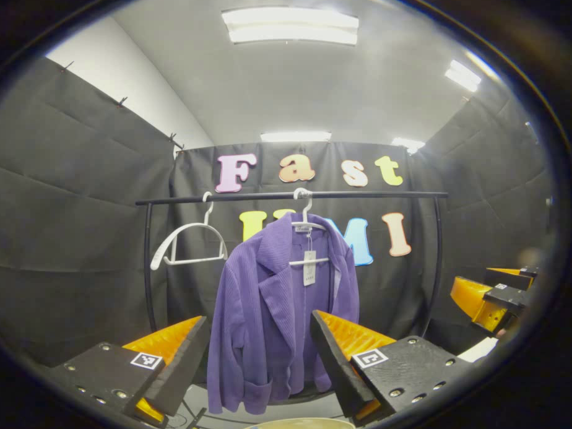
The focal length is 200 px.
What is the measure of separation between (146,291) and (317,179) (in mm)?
1129

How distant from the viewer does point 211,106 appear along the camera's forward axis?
2.264 m

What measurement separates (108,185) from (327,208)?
122.2 cm

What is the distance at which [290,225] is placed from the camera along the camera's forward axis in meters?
0.411

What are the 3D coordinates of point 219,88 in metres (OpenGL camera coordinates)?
(-0.758, 1.839, -1.929)

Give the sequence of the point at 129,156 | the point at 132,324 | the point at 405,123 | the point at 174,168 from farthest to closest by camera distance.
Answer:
the point at 405,123, the point at 174,168, the point at 129,156, the point at 132,324

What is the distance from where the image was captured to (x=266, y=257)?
35.9 cm

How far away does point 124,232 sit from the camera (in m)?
0.799

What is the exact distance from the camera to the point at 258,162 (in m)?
1.332

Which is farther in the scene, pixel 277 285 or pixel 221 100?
pixel 221 100

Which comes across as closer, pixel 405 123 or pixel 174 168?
pixel 174 168

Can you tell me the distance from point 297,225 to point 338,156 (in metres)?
0.987

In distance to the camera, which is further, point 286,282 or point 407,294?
point 407,294

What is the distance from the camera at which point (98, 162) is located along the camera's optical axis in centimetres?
64.7

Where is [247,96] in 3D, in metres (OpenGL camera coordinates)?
(-0.422, 1.754, -2.118)

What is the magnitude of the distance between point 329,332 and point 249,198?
0.433m

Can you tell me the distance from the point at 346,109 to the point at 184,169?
7.172 feet

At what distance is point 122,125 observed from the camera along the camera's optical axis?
80.8 cm

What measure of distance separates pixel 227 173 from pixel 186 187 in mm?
319

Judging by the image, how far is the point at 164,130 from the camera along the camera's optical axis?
50.63 inches

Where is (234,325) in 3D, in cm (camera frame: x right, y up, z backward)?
(-8.8, -23.9, -30.8)

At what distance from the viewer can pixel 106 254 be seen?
0.649 m

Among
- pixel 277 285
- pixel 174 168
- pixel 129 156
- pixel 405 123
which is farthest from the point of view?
pixel 405 123
